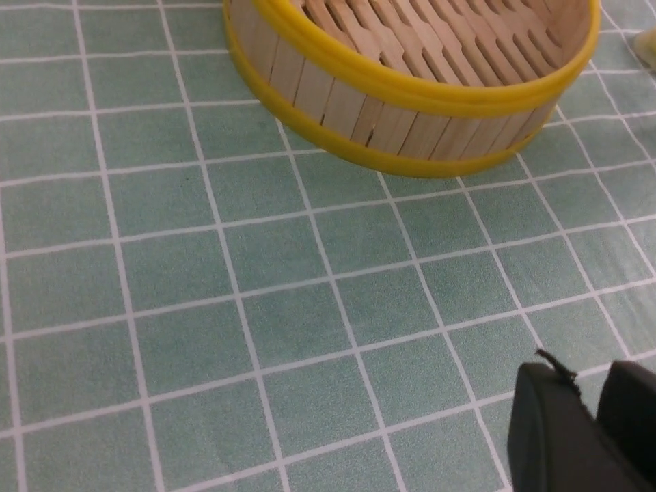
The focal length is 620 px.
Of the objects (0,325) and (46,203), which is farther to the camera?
(46,203)

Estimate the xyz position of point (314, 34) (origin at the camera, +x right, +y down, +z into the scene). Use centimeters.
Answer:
(-0.6, -10.1, 29.7)

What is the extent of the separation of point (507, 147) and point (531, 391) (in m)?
0.275

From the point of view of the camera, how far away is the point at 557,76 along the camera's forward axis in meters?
0.322

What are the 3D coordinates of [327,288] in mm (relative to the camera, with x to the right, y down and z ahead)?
(0, 21, 304)

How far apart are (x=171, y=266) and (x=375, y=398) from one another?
0.112m

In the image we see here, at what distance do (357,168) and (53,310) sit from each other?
0.171 m

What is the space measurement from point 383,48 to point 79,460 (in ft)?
0.856

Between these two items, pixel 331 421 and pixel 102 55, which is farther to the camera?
pixel 102 55

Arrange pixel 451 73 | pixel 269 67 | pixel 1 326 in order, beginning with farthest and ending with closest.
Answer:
1. pixel 451 73
2. pixel 269 67
3. pixel 1 326

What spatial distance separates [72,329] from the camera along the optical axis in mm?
264

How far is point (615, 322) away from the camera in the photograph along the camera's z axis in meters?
0.336

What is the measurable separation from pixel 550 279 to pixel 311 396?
154mm

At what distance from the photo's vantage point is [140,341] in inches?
10.58

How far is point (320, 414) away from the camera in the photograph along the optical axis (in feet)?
0.889

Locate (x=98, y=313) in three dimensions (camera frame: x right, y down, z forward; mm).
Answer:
(-99, 30, 270)

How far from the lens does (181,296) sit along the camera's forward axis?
0.930 feet

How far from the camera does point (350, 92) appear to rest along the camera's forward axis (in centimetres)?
30.7

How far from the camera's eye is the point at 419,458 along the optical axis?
0.271 metres

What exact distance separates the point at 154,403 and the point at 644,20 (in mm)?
478

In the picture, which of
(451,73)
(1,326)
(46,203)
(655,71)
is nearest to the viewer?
(1,326)

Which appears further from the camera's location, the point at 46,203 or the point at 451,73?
the point at 451,73

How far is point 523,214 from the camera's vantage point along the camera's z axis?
360 millimetres
